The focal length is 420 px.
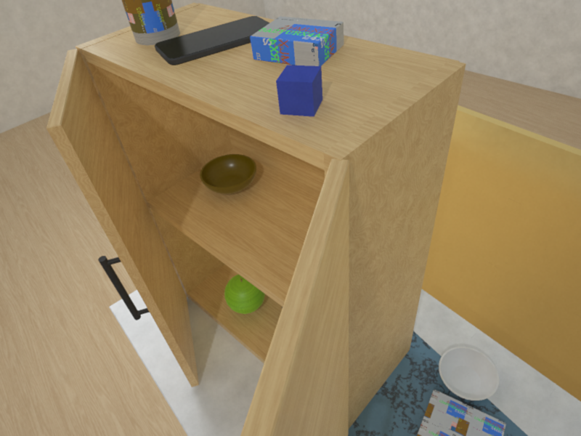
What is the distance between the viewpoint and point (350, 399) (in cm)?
64.0

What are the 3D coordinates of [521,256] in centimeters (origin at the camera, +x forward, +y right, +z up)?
(106.0, 58.8, -9.7)

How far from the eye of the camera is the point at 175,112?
714 millimetres

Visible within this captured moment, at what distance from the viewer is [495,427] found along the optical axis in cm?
67.7

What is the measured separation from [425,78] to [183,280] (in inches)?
26.57

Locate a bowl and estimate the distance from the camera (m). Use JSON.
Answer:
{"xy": [228, 174], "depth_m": 0.781}

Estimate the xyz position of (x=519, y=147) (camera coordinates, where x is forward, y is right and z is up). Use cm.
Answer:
(91.8, 50.4, 15.6)

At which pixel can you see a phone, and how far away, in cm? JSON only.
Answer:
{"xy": [209, 41], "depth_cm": 51.7}

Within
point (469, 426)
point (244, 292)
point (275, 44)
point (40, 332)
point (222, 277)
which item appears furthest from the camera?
point (40, 332)

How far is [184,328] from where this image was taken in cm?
80.0

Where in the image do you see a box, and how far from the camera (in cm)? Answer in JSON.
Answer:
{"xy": [298, 41], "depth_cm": 44.0}

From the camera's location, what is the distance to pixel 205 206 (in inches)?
28.53

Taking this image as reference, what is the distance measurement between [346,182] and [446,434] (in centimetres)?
56.0

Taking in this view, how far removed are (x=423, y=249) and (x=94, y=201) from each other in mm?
430

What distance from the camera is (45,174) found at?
2.561 metres

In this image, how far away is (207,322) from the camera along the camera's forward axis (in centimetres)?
89.7

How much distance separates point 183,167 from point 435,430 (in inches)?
24.72

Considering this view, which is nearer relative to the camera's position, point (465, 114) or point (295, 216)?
point (295, 216)

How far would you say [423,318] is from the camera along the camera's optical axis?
2.805ft
